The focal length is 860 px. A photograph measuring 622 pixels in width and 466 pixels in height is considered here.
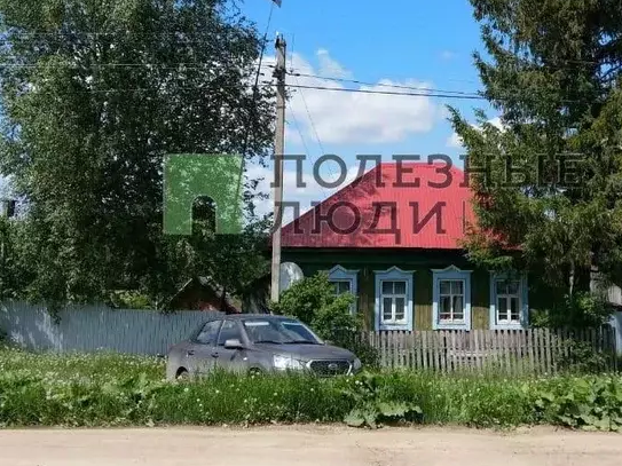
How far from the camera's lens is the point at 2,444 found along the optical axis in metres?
10.2

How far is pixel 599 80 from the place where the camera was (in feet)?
67.8

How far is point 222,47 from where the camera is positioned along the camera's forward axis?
24.8 m

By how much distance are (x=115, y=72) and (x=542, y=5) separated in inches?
447

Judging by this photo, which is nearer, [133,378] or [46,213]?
[133,378]

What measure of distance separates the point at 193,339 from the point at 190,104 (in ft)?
34.7

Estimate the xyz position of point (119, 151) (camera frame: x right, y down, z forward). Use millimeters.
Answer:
(-5167, -2221, 23756)

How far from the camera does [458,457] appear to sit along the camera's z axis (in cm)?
938

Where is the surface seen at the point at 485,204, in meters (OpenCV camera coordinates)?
(4.05, -0.67, 19.69)

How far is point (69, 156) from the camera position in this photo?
2328 centimetres

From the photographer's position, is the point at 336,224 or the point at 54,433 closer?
the point at 54,433

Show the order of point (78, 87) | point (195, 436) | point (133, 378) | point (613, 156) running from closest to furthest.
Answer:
point (195, 436) < point (133, 378) < point (613, 156) < point (78, 87)

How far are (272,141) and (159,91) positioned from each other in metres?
3.92

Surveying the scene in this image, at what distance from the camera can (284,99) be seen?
19986 millimetres

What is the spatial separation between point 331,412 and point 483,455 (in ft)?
8.56

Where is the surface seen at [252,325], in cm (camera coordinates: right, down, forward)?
(-98, 158, 1484)

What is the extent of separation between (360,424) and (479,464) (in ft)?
8.35

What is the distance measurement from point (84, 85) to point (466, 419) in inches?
628

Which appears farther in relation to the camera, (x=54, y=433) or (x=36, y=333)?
(x=36, y=333)

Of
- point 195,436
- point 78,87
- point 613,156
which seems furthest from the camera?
point 78,87

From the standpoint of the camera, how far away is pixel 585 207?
18196mm

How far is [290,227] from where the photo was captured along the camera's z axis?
81.7 feet

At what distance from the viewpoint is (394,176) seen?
27.2 metres
